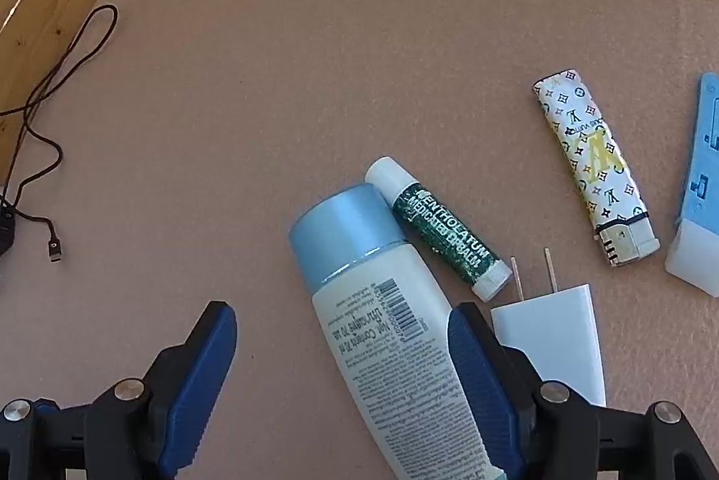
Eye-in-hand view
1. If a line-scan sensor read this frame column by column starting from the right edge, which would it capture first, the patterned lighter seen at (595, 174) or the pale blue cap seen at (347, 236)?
the patterned lighter
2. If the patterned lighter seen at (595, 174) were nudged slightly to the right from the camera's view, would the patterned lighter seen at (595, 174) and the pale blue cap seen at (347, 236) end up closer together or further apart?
further apart
